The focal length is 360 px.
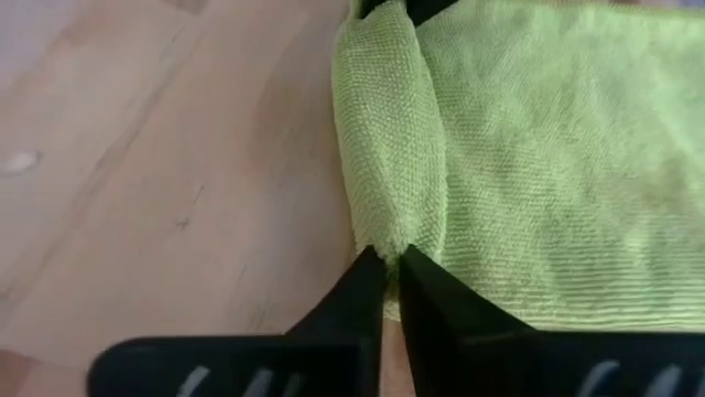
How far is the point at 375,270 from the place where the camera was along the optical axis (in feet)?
0.283

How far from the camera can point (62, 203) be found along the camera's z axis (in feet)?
0.350

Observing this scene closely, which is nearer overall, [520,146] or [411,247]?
[411,247]

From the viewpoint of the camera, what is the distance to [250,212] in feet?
0.380

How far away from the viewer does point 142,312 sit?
99 millimetres

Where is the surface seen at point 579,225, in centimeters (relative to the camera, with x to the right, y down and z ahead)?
(8.2, 0.9, 13.1)

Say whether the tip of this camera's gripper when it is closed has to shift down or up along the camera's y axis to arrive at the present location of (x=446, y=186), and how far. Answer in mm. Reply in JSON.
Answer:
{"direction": "up", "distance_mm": 23}

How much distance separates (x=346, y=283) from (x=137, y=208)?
7.4cm

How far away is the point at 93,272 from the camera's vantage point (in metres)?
0.101

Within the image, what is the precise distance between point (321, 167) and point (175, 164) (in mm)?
48

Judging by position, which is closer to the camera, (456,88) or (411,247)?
(411,247)

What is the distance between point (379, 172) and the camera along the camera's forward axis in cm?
11.1

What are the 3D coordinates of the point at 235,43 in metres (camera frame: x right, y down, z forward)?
(-0.048, -0.061, 0.140)

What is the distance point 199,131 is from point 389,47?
0.071 metres

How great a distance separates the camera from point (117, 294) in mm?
100

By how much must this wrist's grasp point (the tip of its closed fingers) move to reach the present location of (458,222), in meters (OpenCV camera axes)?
(0.023, -0.011, 0.010)

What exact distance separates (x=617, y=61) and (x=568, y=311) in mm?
125

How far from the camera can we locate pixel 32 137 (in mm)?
113

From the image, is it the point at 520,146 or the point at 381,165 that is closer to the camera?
the point at 381,165

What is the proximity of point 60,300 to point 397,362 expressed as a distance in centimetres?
9.6

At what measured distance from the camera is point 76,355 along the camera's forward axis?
0.093 metres

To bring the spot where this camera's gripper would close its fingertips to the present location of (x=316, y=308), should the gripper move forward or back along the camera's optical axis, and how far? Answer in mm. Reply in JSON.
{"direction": "back", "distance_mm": 42}

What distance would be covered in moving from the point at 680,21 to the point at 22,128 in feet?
0.948

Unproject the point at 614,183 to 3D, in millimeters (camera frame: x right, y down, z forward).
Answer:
(103, -6, 142)

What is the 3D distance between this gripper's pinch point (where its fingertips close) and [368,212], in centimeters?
1.6
